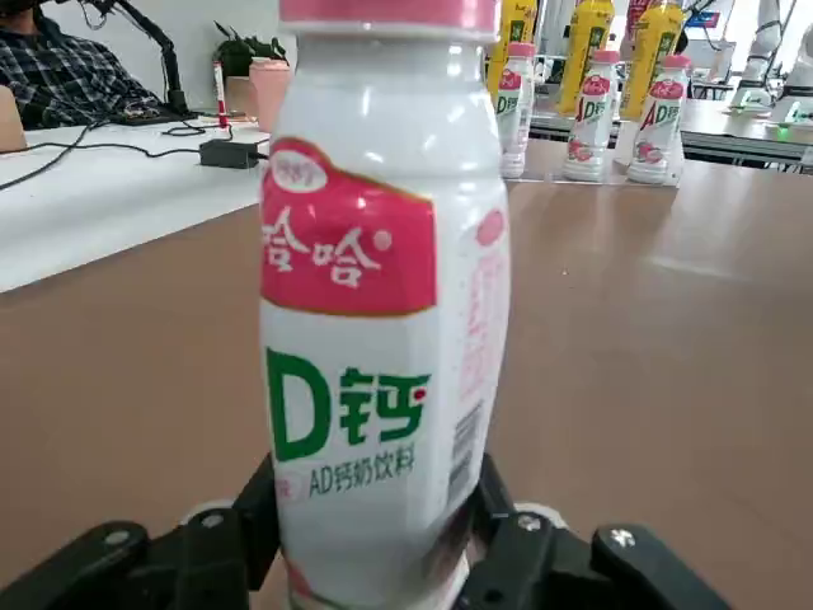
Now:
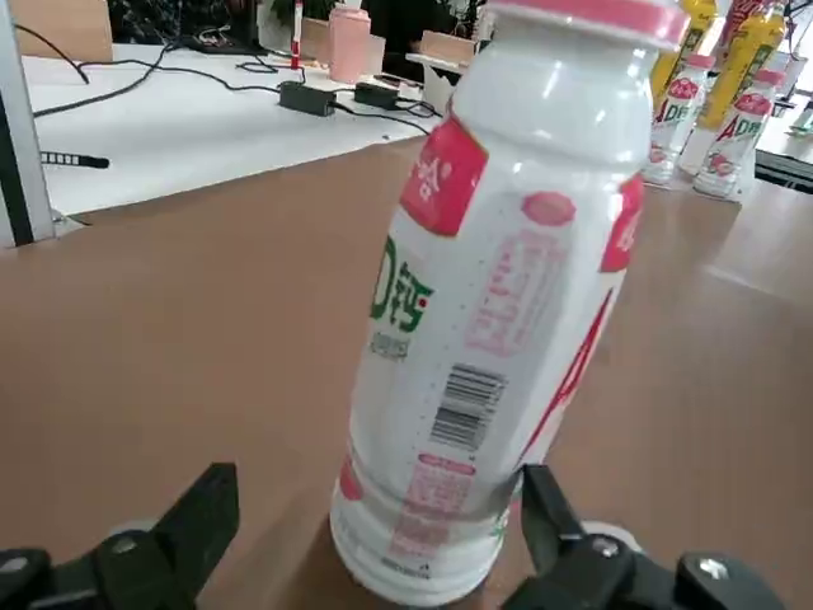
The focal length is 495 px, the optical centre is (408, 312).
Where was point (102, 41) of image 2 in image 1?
[12, 129]
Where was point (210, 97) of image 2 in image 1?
[126, 167]
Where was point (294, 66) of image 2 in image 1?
[222, 124]
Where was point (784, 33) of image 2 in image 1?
[687, 20]
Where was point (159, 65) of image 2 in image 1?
[77, 144]
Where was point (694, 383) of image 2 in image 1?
[626, 380]
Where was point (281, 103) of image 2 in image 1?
[201, 162]
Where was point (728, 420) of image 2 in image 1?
[663, 415]
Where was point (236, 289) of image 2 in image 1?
[118, 363]
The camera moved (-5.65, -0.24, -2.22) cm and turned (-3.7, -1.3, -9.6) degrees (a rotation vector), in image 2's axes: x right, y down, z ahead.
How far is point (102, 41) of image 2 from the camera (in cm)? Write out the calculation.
Match in image 1: (12, 129)
Lens distortion: small
Without the rotation = (12, 129) rotated by (3.7, 1.3, 9.6) degrees = (57, 31)
Shift in x = 57 - 102 = -45 px
Pixels from centre = 57 - 408 = -351 px
Depth = (focal length · move right - pixels from centre · move ahead) / shift = (495 · (-5.65) - (-351) · (-2.22)) / (-45) = (-2796.75 - 779.22) / (-45) = -3575.97 / (-45) = 79.5 cm
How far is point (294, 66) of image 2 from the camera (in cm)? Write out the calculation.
Match in image 1: (222, 124)
Lens distortion: small
Without the rotation = (222, 124) rotated by (3.7, 1.3, 9.6) degrees = (267, 60)
Shift in x = 267 - 294 = -27 px
Pixels from centre = 267 - 408 = -141 px
Depth = (focal length · move right - pixels from centre · move ahead) / shift = (495 · (-5.65) - (-141) · (-2.22)) / (-27) = (-2796.75 - 313.02) / (-27) = -3109.77 / (-27) = 115.2 cm
